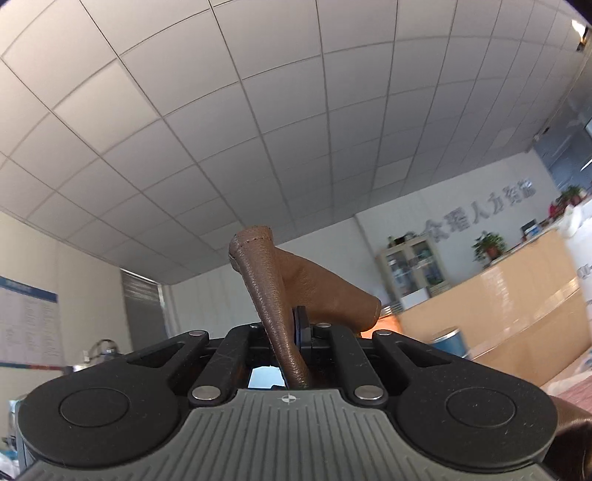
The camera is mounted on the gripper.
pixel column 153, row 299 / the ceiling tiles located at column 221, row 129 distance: 10.0 ft.
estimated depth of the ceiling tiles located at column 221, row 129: 6.5 ft.
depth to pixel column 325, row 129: 7.7 ft.
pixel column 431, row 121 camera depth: 8.5 ft.
